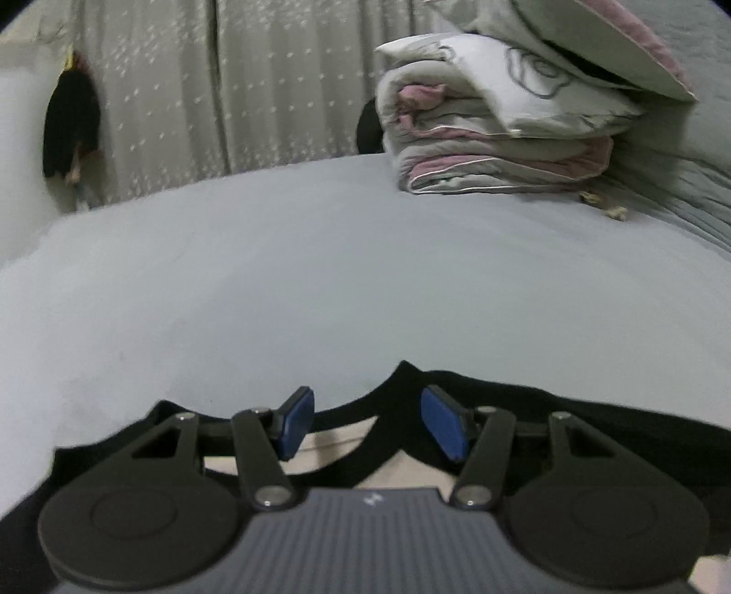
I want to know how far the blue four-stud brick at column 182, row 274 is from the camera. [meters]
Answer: I don't see a blue four-stud brick.
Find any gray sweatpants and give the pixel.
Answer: I don't see the gray sweatpants anywhere in the frame.
Give the pixel coordinates of the grey bed.
Answer: column 320, row 274
